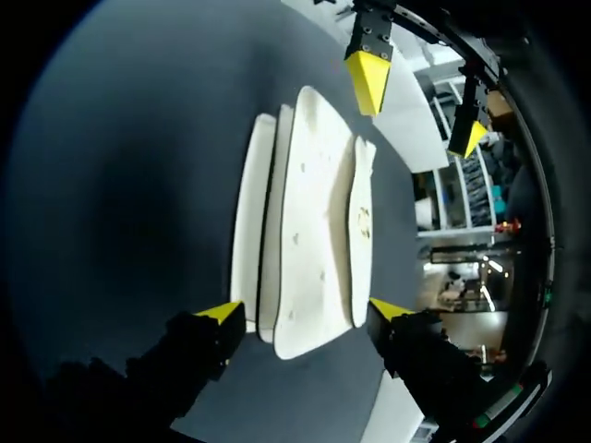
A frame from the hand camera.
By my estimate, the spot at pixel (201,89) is 12 cm from the camera.
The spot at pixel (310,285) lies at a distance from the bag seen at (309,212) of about 5 cm.
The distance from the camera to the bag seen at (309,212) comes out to 13 cm.
